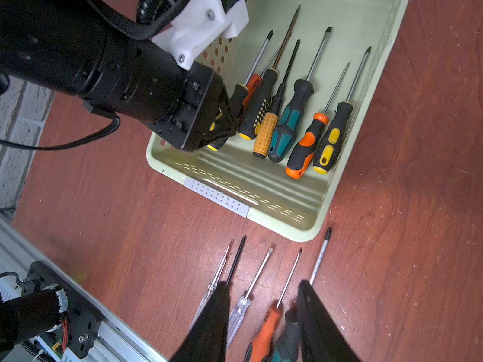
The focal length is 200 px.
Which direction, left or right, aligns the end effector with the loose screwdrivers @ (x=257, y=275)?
Should be left.

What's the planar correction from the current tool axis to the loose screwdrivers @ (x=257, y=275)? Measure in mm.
Go 14 millimetres to the left and 134 millimetres down.

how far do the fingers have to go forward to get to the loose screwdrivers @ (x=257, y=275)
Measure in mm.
I'd say 121 millimetres.

